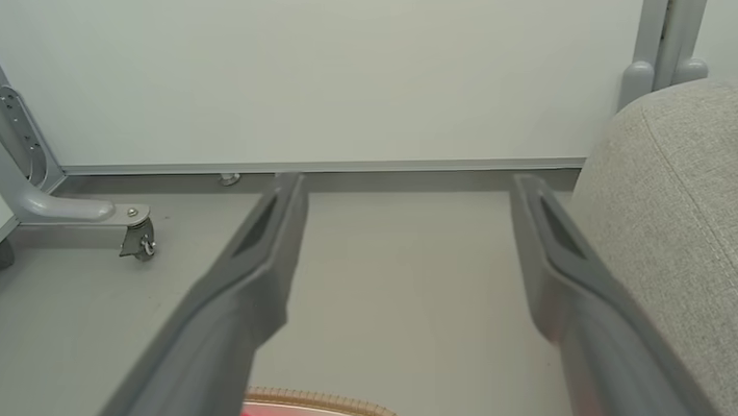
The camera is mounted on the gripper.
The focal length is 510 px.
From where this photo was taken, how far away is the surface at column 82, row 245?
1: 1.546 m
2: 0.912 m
2
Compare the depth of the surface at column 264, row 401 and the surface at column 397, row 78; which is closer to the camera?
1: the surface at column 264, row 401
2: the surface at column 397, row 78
1
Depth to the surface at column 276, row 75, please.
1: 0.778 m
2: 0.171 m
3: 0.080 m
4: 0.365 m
1
